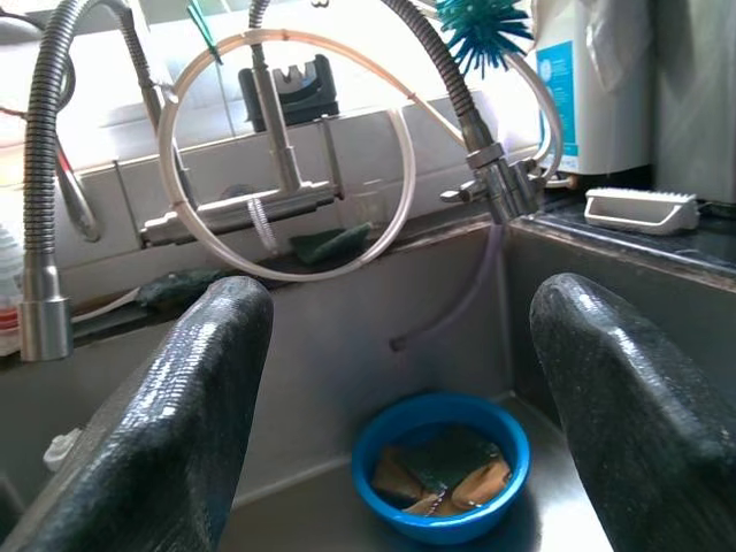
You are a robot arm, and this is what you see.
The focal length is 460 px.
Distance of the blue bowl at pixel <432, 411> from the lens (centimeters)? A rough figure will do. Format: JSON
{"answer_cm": 48}

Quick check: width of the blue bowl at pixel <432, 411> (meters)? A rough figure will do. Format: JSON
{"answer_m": 0.15}

